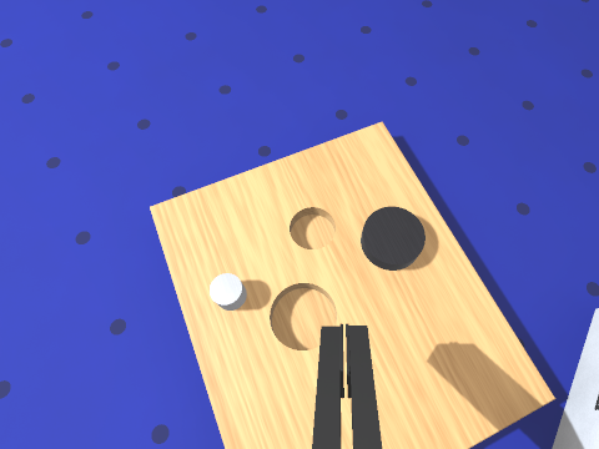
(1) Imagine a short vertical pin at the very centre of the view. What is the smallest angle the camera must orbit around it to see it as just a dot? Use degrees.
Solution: 24 deg.
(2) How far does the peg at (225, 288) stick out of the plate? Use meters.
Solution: 0.014 meters.
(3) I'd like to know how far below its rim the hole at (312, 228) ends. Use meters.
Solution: 0.010 meters.
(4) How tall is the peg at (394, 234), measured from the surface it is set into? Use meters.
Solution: 0.010 meters.
